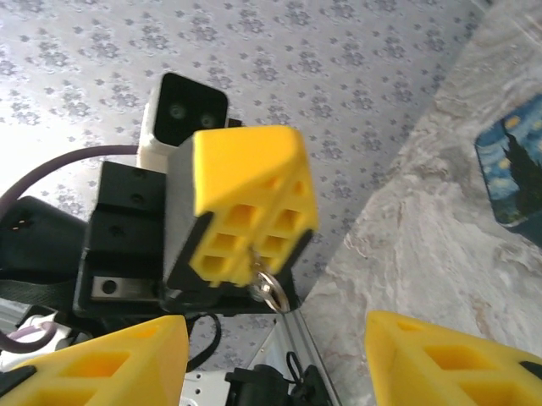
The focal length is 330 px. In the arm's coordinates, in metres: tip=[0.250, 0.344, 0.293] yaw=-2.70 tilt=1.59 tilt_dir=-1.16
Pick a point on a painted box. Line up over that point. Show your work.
Painted box: pixel (512, 173)
Going straight down, the gripper lands: right of the image
Error right in the image: about 0.098 m, after correcting for the viewing angle (in raw pixels, the point is left of the landing spot)
Error up in the image: about 0.206 m
Image right, in the arm's axes = (cos(yaw), sin(yaw)) = (cos(-2.70), sin(-2.70)) = (-0.904, -0.427)
Image up, in the arm's axes = (-sin(yaw), cos(yaw)) = (0.427, -0.904)
Move = error right * image right + error up * image up = 0.098 * (-0.904, -0.427) + 0.206 * (0.427, -0.904) = (-0.001, -0.228) m
Target = tip + move = (0.250, 0.344) + (-0.001, -0.228) = (0.249, 0.116) m
Length of the move = sqrt((-0.001)^2 + (-0.228)^2) = 0.228 m
Lined up before the move (within 0.02 m)? 0.228 >= 0.02, so no
